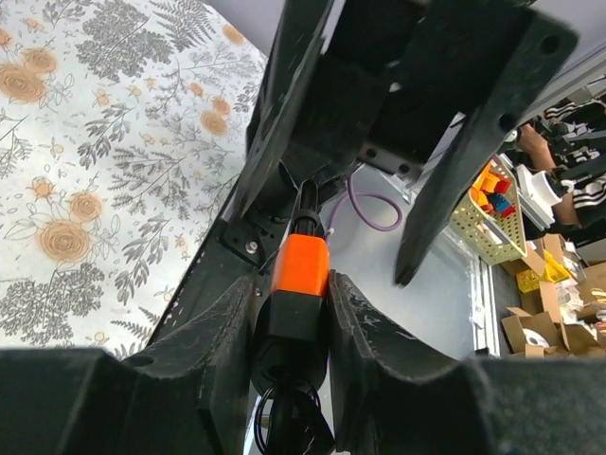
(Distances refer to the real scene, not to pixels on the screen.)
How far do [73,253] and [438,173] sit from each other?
322 mm

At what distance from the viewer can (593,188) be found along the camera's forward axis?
1292 millimetres

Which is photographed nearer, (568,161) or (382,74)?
(382,74)

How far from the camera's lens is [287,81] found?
0.546ft

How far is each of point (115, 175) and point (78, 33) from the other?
19.1cm

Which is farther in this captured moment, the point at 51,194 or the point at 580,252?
the point at 580,252

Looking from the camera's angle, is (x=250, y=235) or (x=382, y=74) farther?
(x=250, y=235)

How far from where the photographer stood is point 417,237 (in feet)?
0.543

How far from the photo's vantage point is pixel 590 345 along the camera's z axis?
2678mm

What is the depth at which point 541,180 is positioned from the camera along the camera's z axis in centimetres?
126.1

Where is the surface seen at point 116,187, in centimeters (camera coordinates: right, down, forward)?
(-19.0, -4.1, 41.3)

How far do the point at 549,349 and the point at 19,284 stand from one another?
2979mm

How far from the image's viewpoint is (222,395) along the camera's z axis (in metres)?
0.071

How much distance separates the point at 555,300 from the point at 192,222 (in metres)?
3.111

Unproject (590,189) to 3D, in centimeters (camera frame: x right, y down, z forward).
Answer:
(91.8, -12.2, 129.3)

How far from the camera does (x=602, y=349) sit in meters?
2.644

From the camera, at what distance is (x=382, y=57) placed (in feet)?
0.610

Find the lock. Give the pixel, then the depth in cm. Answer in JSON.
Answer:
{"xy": [300, 265], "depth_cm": 13.0}
